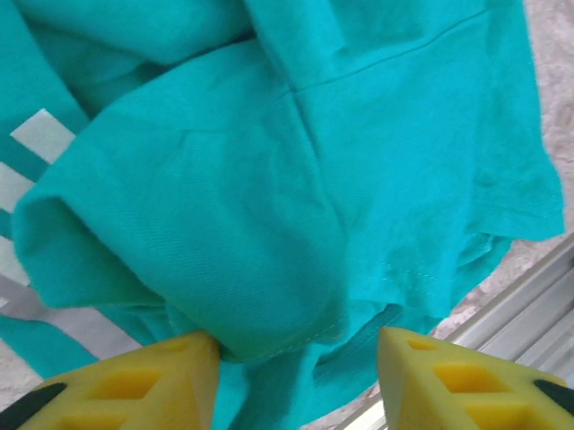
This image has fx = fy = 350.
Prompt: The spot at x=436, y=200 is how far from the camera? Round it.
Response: About 14 centimeters.

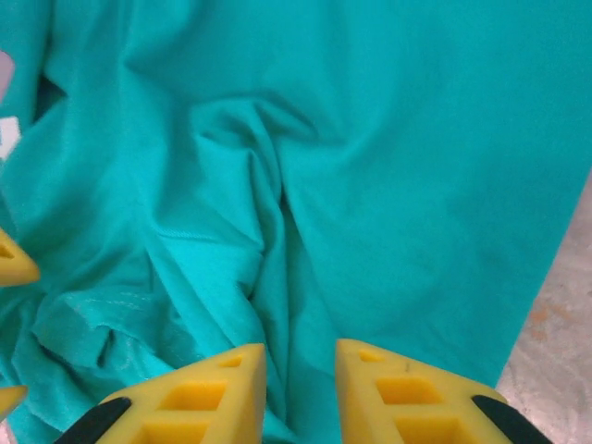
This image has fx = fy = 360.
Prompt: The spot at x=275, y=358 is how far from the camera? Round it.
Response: About 13 centimeters.

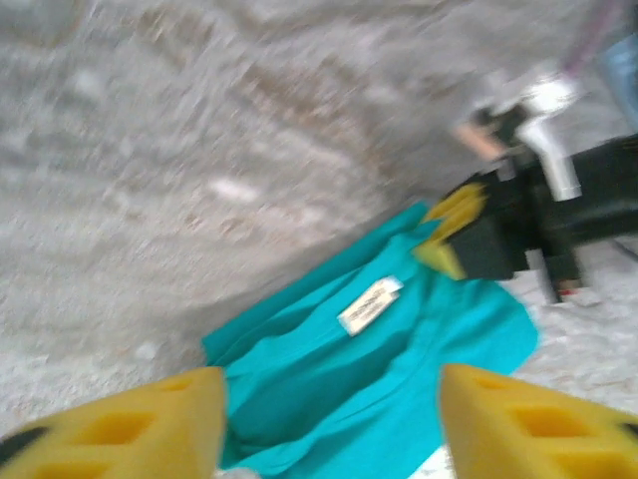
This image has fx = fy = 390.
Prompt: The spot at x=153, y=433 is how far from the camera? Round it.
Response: About 6 centimeters.

